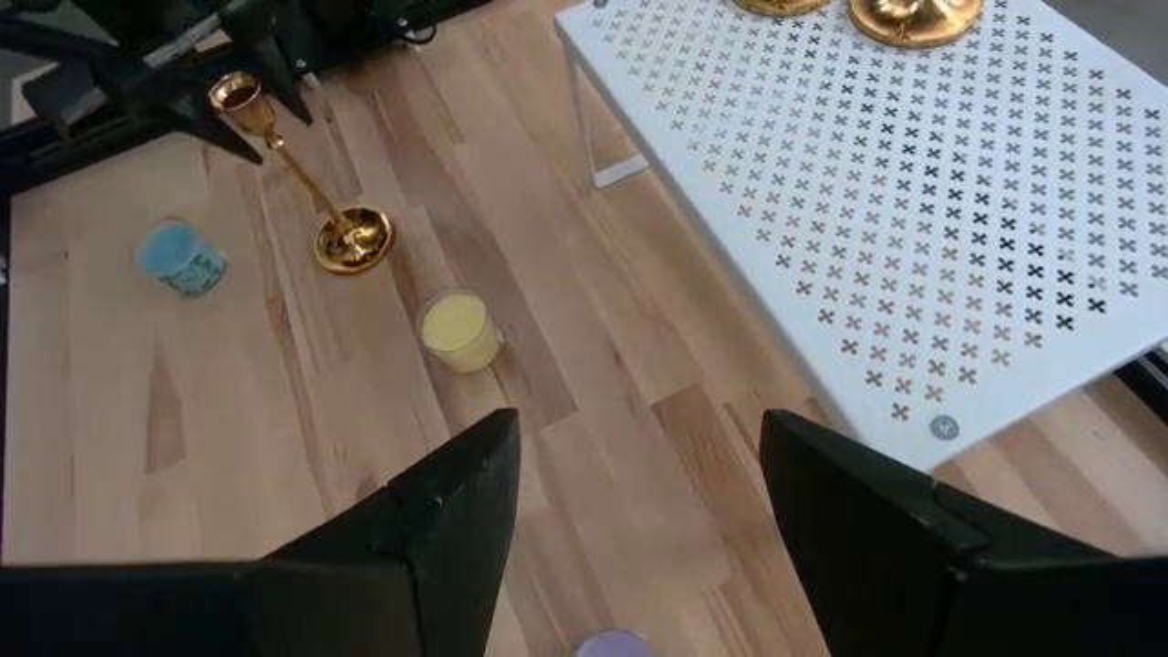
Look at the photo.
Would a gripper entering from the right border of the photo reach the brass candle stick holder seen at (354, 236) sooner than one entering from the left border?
no
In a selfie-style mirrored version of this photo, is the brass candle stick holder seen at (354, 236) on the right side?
yes
